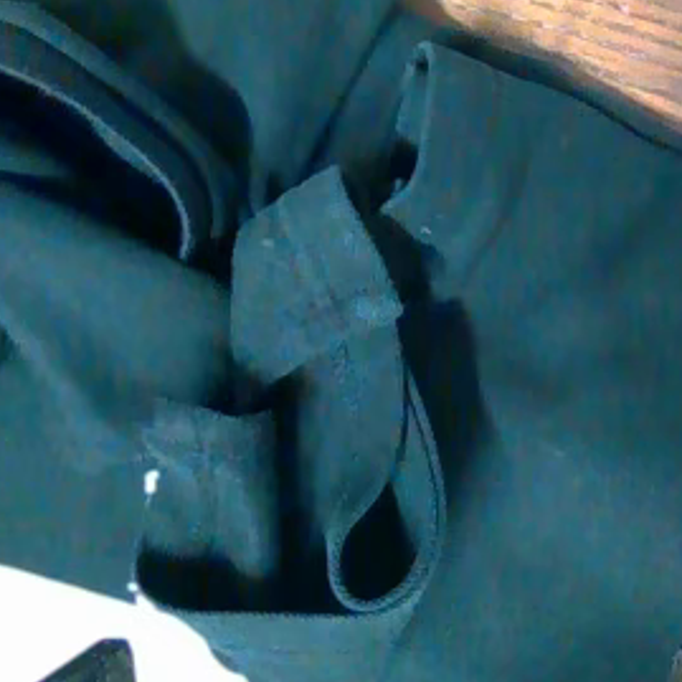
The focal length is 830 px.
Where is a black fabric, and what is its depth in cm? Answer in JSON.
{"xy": [249, 310], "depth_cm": 20.4}
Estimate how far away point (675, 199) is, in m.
0.233
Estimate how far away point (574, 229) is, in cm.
23.2
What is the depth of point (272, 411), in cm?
20.8
